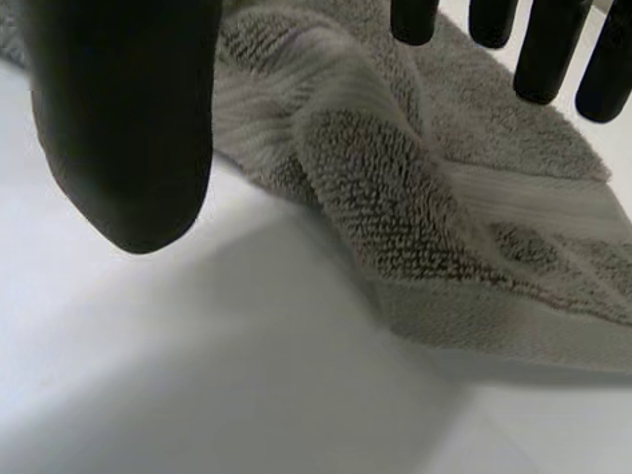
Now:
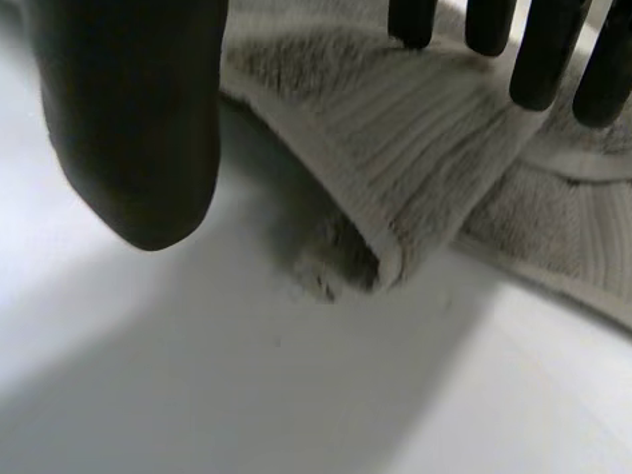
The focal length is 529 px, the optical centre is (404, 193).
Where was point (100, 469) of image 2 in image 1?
out of view
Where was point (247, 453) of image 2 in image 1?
out of view
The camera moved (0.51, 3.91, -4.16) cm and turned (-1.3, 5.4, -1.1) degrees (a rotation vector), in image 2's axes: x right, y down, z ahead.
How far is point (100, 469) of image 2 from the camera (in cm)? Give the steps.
In image 1: out of view, so can't triangulate
Estimated depth ~ 11.3 cm
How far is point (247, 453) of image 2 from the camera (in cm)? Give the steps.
In image 1: out of view, so can't triangulate
Estimated depth ~ 12.6 cm
